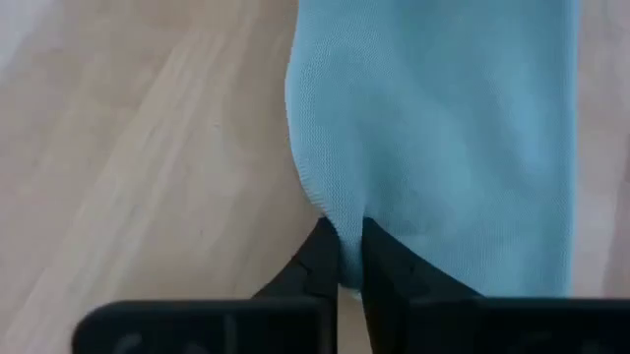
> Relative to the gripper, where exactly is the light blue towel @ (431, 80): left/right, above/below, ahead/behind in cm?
2.8 cm right, 5.1 cm up, 1.4 cm forward.
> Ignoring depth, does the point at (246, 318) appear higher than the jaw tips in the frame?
No.
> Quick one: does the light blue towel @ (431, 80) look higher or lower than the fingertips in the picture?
Higher.
